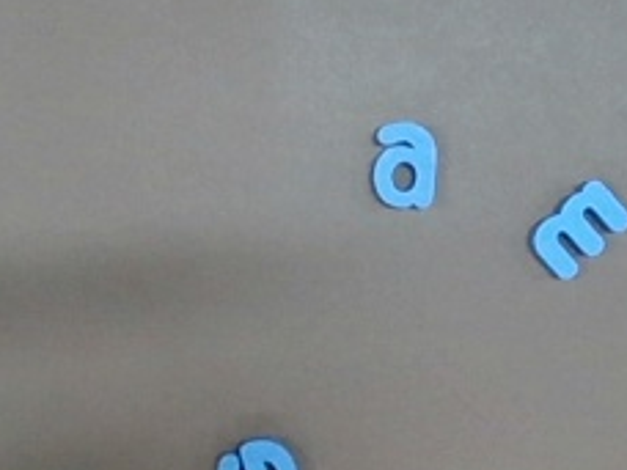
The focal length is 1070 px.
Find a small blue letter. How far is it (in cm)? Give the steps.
Position in the image: (411, 149)
Endpoints: (404, 122), (404, 207)
Apparent size = 207 − 122 = 85 px
Actual size ≈ 3.3 cm
Depth = focal length × actual size / apparent size = 1070 × 3.3 / 85 = 41.5 cm
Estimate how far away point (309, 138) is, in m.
0.422
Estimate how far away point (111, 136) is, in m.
0.423
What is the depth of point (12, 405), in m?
0.434
